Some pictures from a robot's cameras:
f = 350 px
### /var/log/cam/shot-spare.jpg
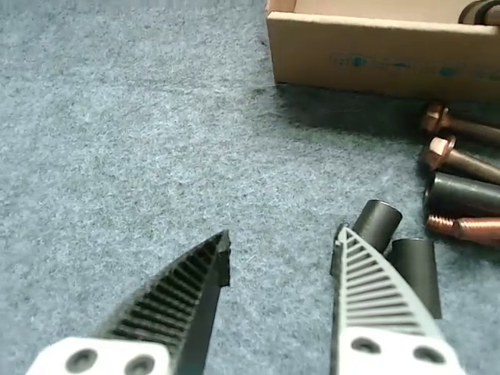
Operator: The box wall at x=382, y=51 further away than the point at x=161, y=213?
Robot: No
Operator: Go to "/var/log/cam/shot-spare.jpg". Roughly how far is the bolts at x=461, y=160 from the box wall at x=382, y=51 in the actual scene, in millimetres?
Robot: 65
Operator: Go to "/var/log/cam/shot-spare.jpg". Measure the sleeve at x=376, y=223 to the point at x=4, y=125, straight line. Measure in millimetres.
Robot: 242
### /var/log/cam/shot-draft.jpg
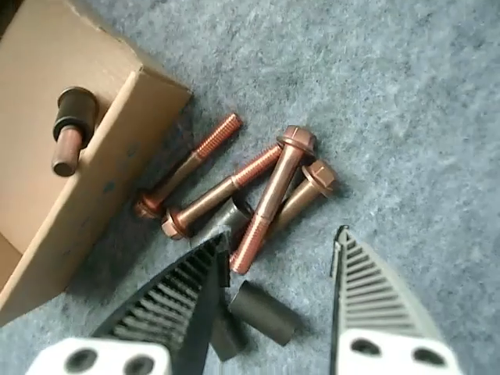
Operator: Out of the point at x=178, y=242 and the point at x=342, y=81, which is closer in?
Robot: point at x=342, y=81
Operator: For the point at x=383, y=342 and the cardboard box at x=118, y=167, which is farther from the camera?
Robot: cardboard box at x=118, y=167
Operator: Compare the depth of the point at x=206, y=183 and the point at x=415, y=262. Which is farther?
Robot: point at x=206, y=183
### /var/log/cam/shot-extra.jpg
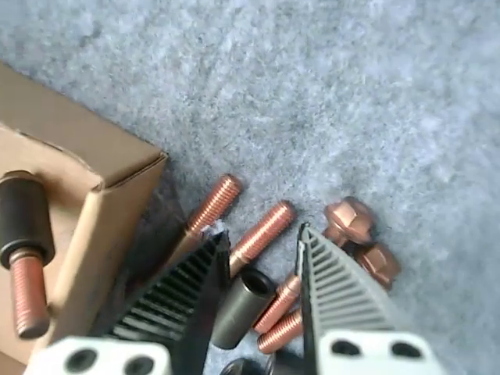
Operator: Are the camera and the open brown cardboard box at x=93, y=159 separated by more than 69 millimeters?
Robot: Yes
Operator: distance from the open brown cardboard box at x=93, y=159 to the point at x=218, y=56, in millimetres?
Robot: 58
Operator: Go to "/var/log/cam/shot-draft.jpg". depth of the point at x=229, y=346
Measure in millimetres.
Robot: 180
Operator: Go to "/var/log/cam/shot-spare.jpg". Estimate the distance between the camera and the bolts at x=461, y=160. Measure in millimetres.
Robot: 171
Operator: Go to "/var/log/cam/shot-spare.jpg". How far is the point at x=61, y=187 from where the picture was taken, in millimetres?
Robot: 214
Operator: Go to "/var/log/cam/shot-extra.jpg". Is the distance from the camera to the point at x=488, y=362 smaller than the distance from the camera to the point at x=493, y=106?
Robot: No
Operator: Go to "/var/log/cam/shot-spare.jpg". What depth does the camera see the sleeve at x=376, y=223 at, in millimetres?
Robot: 162
